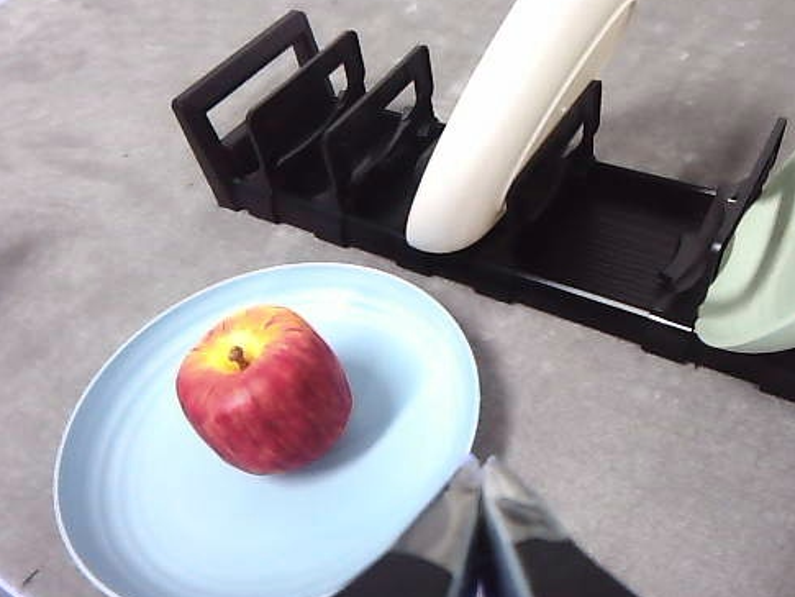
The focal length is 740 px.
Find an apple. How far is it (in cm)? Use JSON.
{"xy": [264, 389], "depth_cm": 30.6}
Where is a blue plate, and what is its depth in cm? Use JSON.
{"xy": [158, 499], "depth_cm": 35.1}
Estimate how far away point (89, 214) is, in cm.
50.9
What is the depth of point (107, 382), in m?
0.380
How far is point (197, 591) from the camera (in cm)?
31.6
